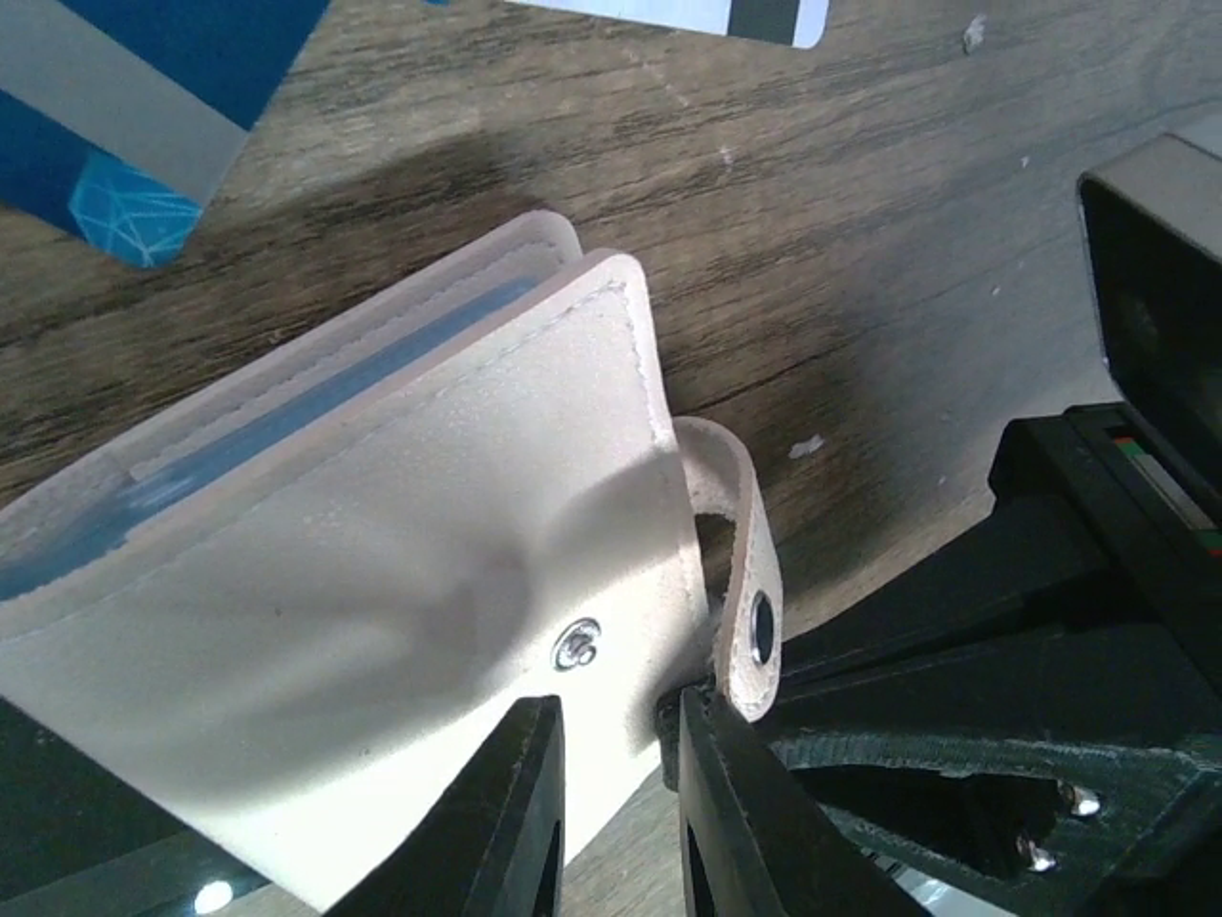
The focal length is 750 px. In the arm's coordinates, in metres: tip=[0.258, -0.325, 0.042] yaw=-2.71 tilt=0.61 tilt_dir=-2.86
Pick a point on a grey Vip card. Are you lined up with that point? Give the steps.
Grey Vip card: at (799, 33)
Where the gripper would land if lowered straight down: (498, 595)
Gap right in the picture ≈ 0.053 m
Gap up in the picture ≈ 0.078 m
Picture right, in the arm's axes = (cos(yaw), sin(yaw)) = (cos(-2.71), sin(-2.71)) = (-0.908, -0.418)
Picture up, in the arm's axes = (-sin(yaw), cos(yaw)) = (0.418, -0.908)
Move = gap right × picture right + gap up × picture up = 0.053 × (-0.908, -0.418) + 0.078 × (0.418, -0.908) = (-0.016, -0.093) m
Target = tip + move = (0.258, -0.325) + (-0.016, -0.093) = (0.242, -0.418) m
Distance to move = √((-0.016)² + (-0.093)²) = 0.094 m
Lined up (within 0.02 m)? 0.094 ≥ 0.02, so no
